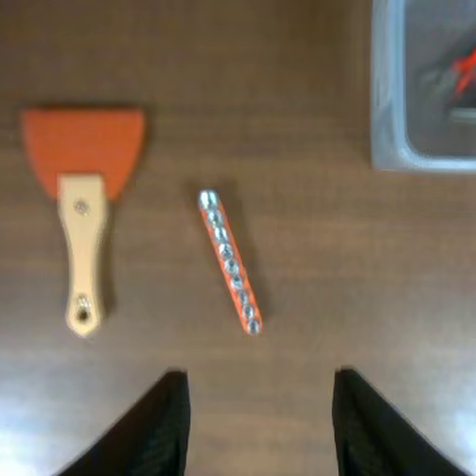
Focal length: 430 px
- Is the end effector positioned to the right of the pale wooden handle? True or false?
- true
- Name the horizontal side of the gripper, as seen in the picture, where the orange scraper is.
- left
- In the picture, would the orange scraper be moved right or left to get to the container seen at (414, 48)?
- right
